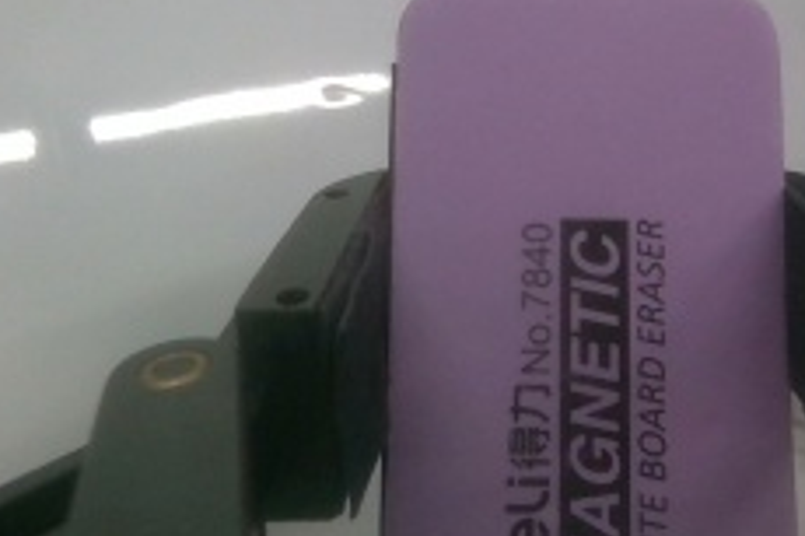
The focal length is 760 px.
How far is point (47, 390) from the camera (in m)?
0.151
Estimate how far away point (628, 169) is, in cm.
8.6
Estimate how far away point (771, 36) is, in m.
0.089
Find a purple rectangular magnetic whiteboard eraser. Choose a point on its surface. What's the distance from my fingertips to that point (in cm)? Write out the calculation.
Where the fingertips would meet: pixel (573, 232), depth ≈ 11.4 cm
Purple rectangular magnetic whiteboard eraser: pixel (586, 464), depth ≈ 8.0 cm
Forward = object depth - fingertip depth = 8.0 - 11.4 = -3.4 cm
Right of the fingertips ≈ -0.1 cm
Down from the fingertips ≈ 2.2 cm
Distance = √(forward² + right² + down²) = √((-3.4)² + (-0.1)² + 2.2²) = 4.1 cm
